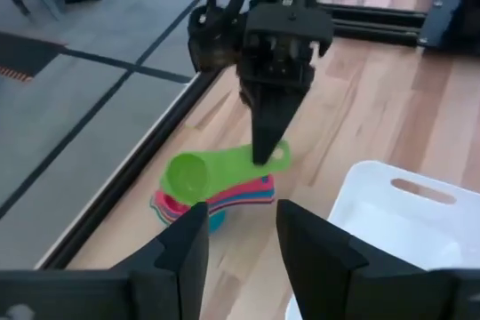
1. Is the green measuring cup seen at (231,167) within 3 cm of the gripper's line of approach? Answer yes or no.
No.
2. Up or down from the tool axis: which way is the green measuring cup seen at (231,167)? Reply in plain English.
In the gripper's frame, pointing straight at the green measuring cup seen at (231,167) requires the gripper to move down.
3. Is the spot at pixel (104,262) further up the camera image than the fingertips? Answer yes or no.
No.
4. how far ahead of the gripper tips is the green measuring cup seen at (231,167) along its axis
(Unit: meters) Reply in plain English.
The remaining forward travel before the fingers are even with the green measuring cup seen at (231,167) is 0.170 m.
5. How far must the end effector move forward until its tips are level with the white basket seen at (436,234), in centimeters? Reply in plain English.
The remaining forward travel before the fingers are even with the white basket seen at (436,234) is 18.6 cm.
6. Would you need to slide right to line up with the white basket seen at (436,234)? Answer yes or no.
Yes.
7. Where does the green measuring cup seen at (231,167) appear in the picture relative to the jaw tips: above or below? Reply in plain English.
In the picture, the green measuring cup seen at (231,167) is above the jaw tips.
